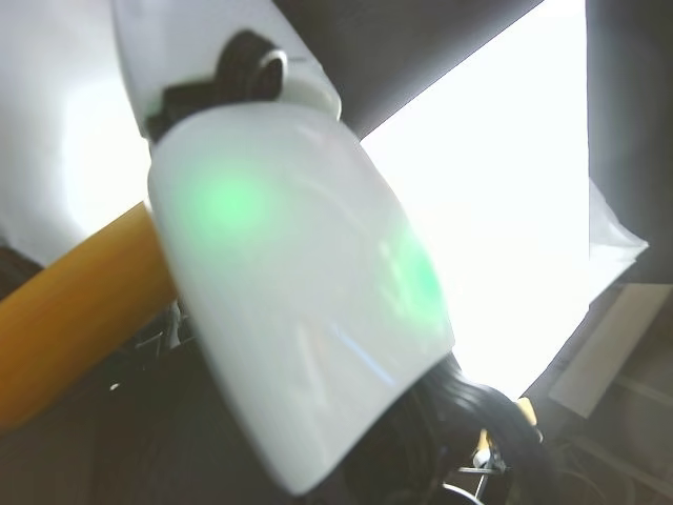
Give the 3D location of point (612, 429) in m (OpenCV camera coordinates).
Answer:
(1.303, 0.726, 1.678)

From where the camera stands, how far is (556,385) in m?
1.80

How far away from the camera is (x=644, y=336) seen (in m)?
1.78

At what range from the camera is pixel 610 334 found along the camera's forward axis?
1.81 m

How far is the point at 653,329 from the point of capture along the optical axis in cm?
178.5

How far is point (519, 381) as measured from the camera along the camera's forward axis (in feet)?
2.16

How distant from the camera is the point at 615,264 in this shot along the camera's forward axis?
630mm

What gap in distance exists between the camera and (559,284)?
0.59 metres

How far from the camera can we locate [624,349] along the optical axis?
1.77m

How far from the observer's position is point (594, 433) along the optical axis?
1.70 meters
